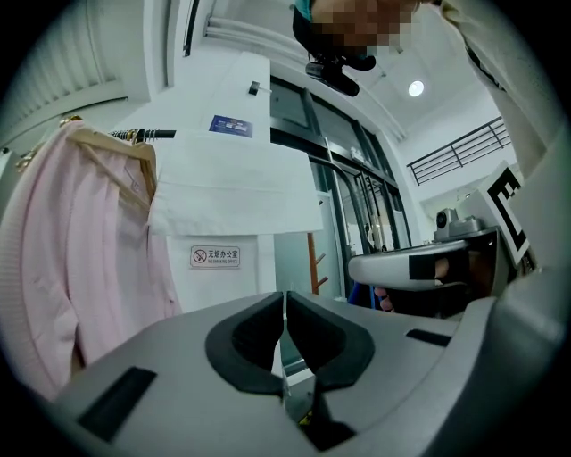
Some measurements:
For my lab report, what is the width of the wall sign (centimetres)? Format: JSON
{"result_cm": 11.0}

